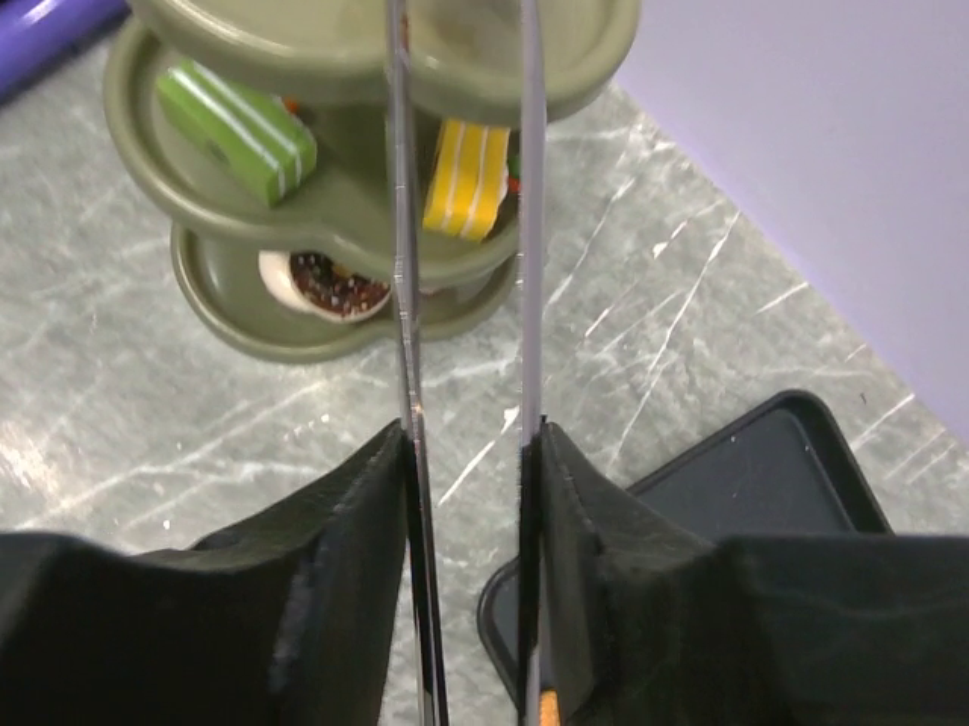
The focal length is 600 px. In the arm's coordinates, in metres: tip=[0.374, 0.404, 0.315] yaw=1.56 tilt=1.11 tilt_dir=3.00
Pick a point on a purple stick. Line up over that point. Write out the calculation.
Purple stick: pixel (38, 29)
Where the gripper would land: (392, 472)
Gap right in the image ≈ -0.241 m
Gap up in the image ≈ 0.278 m
Image right, in the arm's axes = (cos(yaw), sin(yaw)) = (cos(1.56), sin(1.56)) = (0.011, 1.000)
Image up, in the arm's axes = (-sin(yaw), cos(yaw)) = (-1.000, 0.011)
Move = gap right × image right + gap up × image up = -0.241 × (0.011, 1.000) + 0.278 × (-1.000, 0.011) = (-0.281, -0.238) m
New position = tip + move = (0.374, 0.404) + (-0.281, -0.238) = (0.093, 0.166) m
Distance to move = √((-0.281)² + (-0.238)²) = 0.368 m
Lined up to begin with (within 0.02 m)? 0.368 ≥ 0.02, so no
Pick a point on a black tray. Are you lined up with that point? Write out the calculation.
Black tray: pixel (778, 472)
Where the gripper would land: (392, 472)
Gap right in the image ≈ 0.326 m
Gap up in the image ≈ 0.002 m
Image right, in the arm's axes = (cos(yaw), sin(yaw)) = (cos(1.56), sin(1.56)) = (0.011, 1.000)
Image up, in the arm's axes = (-sin(yaw), cos(yaw)) = (-1.000, 0.011)
Move = gap right × image right + gap up × image up = 0.326 × (0.011, 1.000) + 0.002 × (-1.000, 0.011) = (0.002, 0.326) m
New position = tip + move = (0.374, 0.404) + (0.002, 0.326) = (0.376, 0.730) m
Distance to move = √(0.002² + 0.326²) = 0.326 m
Lined up (within 0.02 m)? 0.326 ≥ 0.02, so no
